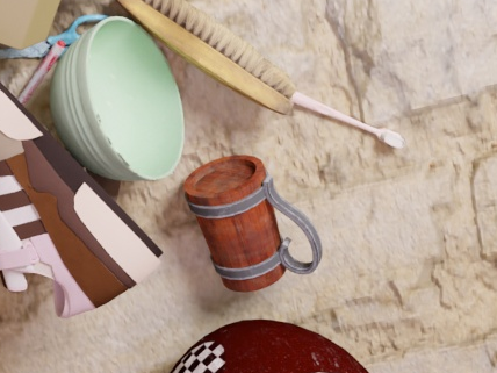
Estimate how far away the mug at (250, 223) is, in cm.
101.7
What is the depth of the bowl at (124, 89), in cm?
95.6
